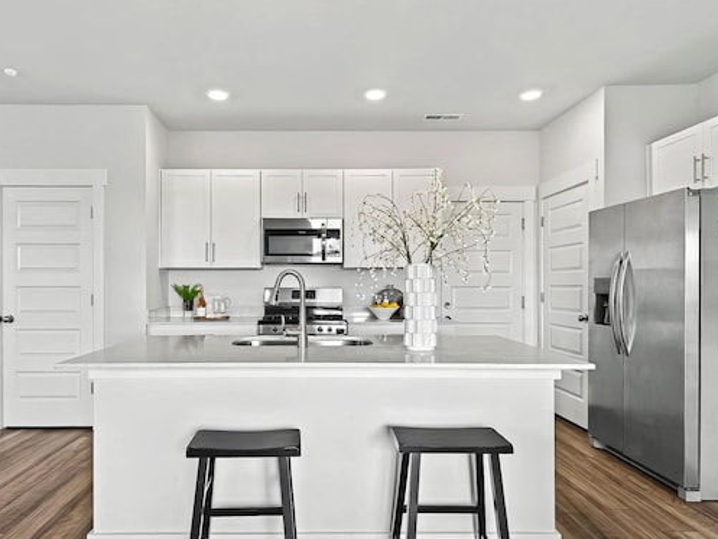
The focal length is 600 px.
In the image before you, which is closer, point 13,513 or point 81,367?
point 81,367

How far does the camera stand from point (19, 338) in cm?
481

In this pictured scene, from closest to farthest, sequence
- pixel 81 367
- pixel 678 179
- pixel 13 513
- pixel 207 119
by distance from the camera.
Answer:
pixel 81 367
pixel 13 513
pixel 678 179
pixel 207 119

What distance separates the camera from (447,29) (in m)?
3.47

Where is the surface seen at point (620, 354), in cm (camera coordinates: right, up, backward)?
(167, -54, -383)

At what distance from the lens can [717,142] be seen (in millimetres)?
3663

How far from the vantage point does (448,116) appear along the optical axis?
17.0 ft

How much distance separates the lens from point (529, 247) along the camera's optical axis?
5.74m

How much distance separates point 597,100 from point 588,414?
2335 mm

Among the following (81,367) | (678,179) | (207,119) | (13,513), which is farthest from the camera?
(207,119)

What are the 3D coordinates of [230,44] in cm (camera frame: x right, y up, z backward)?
(-78, 136, -366)

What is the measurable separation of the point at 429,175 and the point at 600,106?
148cm

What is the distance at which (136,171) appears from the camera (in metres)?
4.85

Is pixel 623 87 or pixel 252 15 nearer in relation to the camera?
pixel 252 15

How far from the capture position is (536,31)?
3.50 m

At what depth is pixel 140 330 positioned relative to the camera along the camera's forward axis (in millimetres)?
4811

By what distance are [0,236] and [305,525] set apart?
12.2 feet

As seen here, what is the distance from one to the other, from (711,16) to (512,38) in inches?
41.6

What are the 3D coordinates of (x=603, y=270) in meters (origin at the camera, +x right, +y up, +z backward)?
(1.65, -0.01, -4.07)

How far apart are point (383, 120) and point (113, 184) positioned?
232 centimetres

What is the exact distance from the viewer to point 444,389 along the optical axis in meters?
2.58

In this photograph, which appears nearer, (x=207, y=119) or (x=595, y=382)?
(x=595, y=382)

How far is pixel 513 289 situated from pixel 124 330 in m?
3.50
